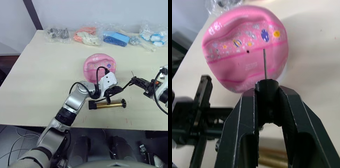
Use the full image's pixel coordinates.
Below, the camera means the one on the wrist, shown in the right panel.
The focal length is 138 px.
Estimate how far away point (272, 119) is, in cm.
8.5
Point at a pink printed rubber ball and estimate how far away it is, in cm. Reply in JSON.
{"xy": [246, 45], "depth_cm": 26.0}
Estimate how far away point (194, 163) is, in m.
0.141
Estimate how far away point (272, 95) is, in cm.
8.7
